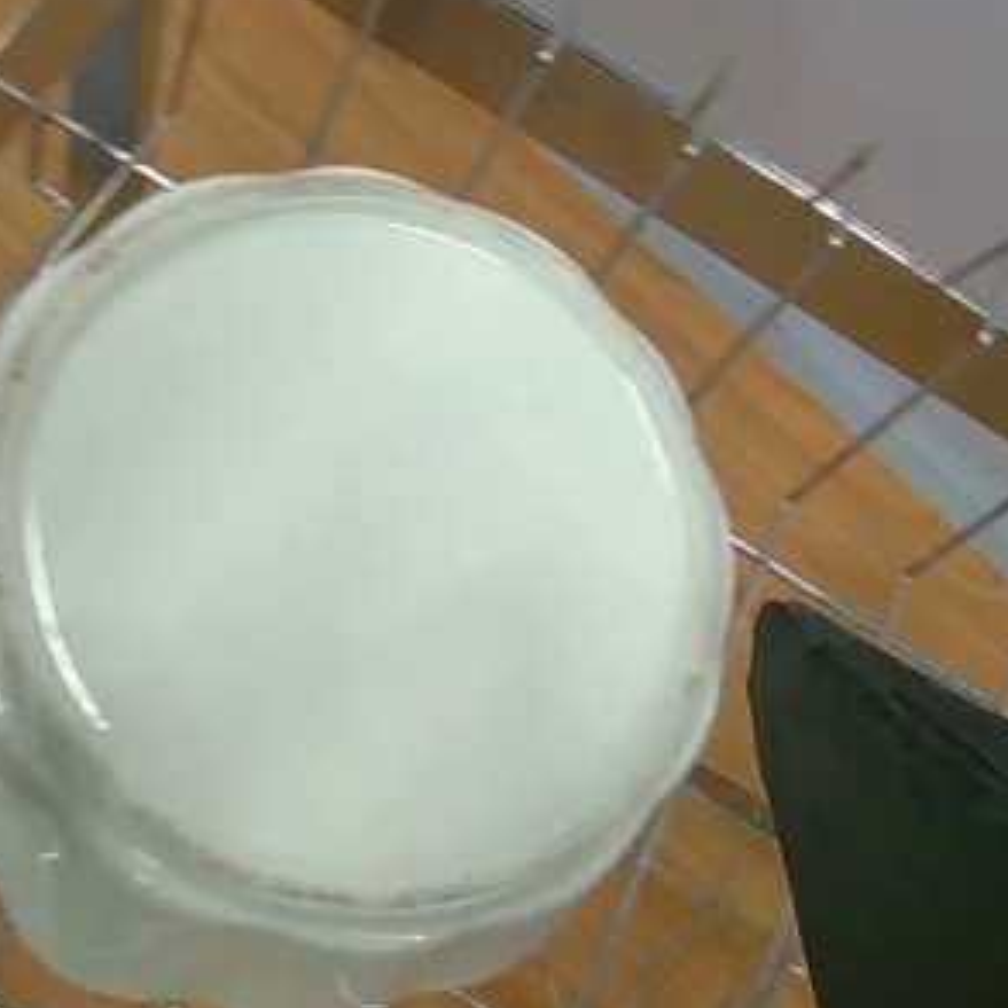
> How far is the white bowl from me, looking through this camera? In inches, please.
Depth: 7.5 inches.
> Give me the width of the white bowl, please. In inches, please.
5.0 inches, roughly.
